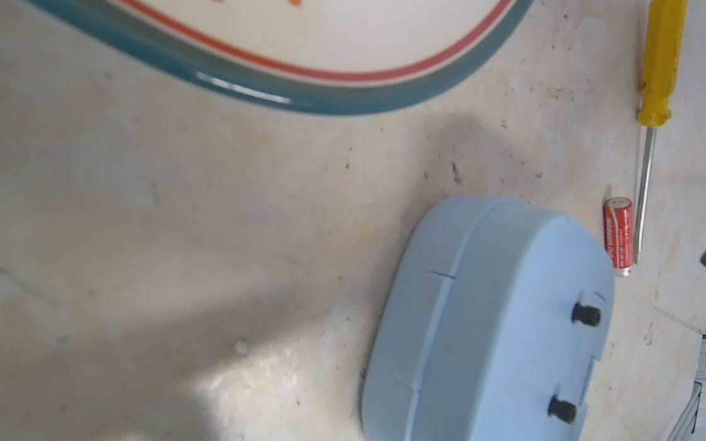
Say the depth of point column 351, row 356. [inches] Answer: 5 in
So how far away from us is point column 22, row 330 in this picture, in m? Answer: 0.07 m
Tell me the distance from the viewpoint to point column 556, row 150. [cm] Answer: 19 cm
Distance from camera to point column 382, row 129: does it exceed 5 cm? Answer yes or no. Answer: yes
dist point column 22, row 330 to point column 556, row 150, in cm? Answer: 20 cm
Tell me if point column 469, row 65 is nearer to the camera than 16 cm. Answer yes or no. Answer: yes
